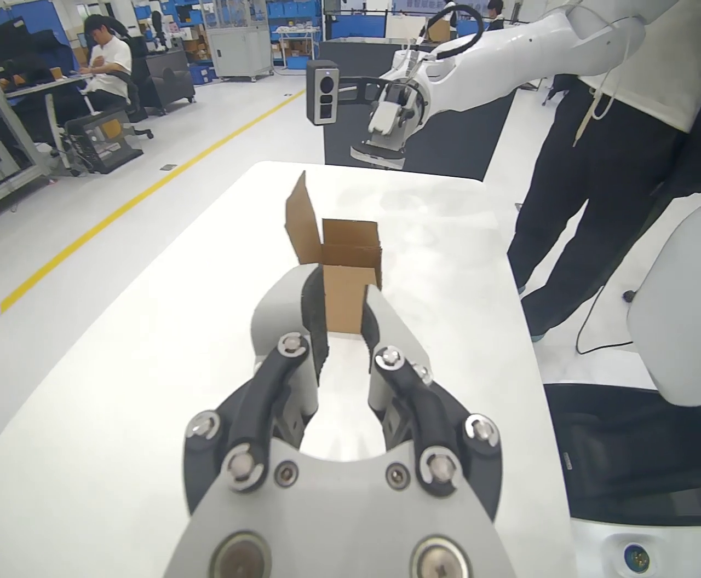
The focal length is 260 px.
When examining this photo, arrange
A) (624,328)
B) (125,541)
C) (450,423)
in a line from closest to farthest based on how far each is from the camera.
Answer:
1. (450,423)
2. (125,541)
3. (624,328)

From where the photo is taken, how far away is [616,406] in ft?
1.944

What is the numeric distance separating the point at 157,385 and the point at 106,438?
6.9 cm

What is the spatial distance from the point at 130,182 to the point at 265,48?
507.7cm

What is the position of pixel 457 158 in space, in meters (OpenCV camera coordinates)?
(0.490, -0.565, 1.083)

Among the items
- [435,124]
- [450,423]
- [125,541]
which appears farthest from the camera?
[435,124]

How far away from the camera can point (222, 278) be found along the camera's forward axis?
42.0 centimetres

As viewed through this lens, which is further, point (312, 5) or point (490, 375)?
point (312, 5)

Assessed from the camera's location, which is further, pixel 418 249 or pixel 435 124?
pixel 435 124

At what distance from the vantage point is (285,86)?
4.520 metres

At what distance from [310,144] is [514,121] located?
272.9 cm

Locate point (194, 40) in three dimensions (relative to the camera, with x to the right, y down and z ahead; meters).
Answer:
(-3.543, -6.035, 5.770)

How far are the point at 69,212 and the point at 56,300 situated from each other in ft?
3.305

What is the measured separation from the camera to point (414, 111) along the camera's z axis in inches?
11.24

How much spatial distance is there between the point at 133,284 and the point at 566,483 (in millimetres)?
1021

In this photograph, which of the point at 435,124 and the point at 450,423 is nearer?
the point at 450,423

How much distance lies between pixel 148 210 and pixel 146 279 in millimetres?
1779

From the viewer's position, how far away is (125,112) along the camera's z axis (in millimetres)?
2323

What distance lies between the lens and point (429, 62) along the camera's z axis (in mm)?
340

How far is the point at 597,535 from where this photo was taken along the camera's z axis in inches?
16.41

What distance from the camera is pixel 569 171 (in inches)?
28.39

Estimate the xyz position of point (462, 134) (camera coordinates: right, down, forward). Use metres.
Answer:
(0.482, -0.627, 1.015)

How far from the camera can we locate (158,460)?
0.247 m
